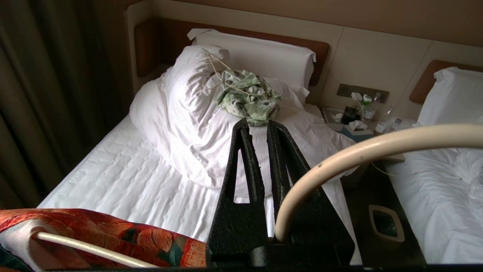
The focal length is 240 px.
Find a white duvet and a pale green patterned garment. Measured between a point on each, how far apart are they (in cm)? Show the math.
White duvet: at (186, 130), depth: about 102.4 cm
Pale green patterned garment: at (249, 98), depth: about 97.3 cm
Offset across the image: about 28.9 cm
Depth offset = 102.4 - 97.3 = 5.1 cm
Distance = sqrt(offset across the image^2 + depth offset^2) = sqrt(28.9^2 + 5.1^2) = 29.3 cm
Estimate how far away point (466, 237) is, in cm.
99.4
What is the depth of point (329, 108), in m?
1.781
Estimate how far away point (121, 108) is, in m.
2.148
